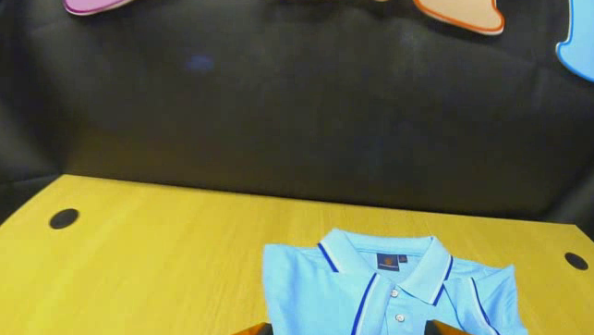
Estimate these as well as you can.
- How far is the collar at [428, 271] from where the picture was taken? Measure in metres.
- 0.274 m
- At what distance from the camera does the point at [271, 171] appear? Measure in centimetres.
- 40.5 cm
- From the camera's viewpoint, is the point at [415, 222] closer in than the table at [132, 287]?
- no
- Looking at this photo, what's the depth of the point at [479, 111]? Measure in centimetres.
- 33.7 cm
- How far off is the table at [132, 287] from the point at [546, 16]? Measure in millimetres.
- 650 mm
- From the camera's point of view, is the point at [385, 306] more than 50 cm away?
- no
